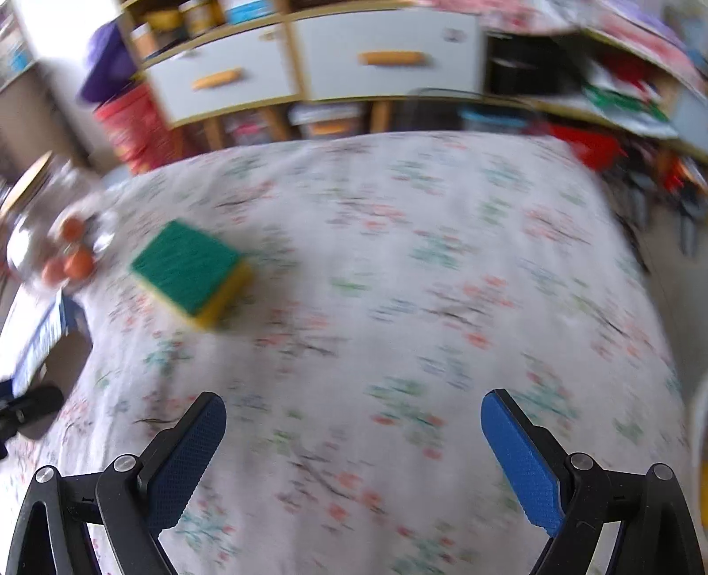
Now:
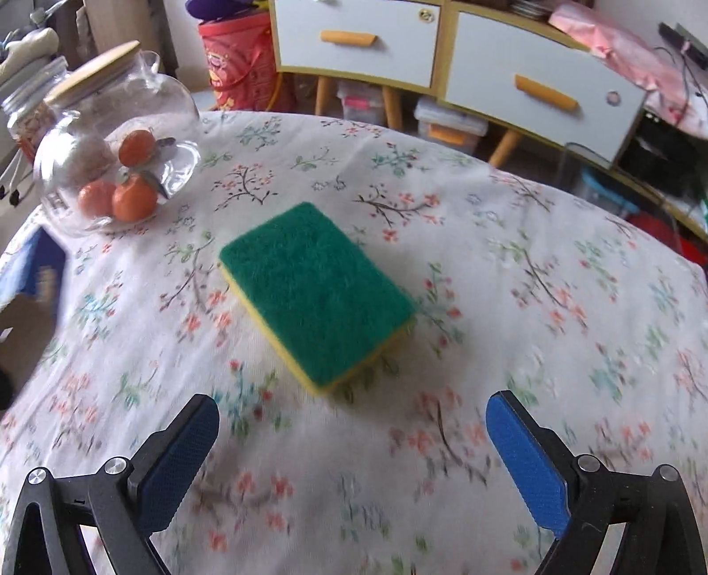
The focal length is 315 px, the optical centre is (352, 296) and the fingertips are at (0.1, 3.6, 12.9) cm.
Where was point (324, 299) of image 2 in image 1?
[188, 267]
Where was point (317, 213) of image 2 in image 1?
[177, 224]
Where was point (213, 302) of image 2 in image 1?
[140, 304]
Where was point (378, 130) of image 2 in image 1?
[231, 151]
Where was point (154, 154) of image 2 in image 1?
[86, 229]
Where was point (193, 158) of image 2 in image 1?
[111, 223]
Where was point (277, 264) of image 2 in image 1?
[161, 259]
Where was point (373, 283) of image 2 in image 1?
[214, 249]
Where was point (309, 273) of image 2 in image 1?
[178, 257]
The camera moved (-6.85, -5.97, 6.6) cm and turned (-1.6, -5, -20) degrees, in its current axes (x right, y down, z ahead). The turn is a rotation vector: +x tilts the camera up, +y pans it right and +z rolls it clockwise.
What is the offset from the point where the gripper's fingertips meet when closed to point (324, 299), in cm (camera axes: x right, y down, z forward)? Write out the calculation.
Match in image 1: (188, 267)
Lens distortion: too large to triangulate
Estimated depth ≈ 13.0 cm
Right of the camera = (x - centre x) × depth / focal length = (324 - 352) × 13.0 / 315 = -1.2 cm
Down from the camera = (y - centre y) × depth / focal length = (299 - 296) × 13.0 / 315 = 0.1 cm
From the fingertips = (right, down, depth) - fingertips = (-1.2, 0.1, 13.0) - (0.1, 3.6, 12.9) = (-1.3, -3.5, 0.1) cm
Would closing now pinch that exact spot? no
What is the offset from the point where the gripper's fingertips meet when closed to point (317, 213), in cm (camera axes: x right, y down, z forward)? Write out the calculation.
Match in image 1: (177, 224)
Lens distortion: too large to triangulate
Estimated depth ≈ 15.4 cm
Right of the camera ≈ -1.8 cm
Down from the camera ≈ -4.2 cm
From the fingertips = (right, down, depth) - fingertips = (-1.8, -4.2, 15.4) - (0.1, 3.6, 12.9) = (-1.9, -7.8, 2.5) cm
Would closing now pinch that exact spot? no
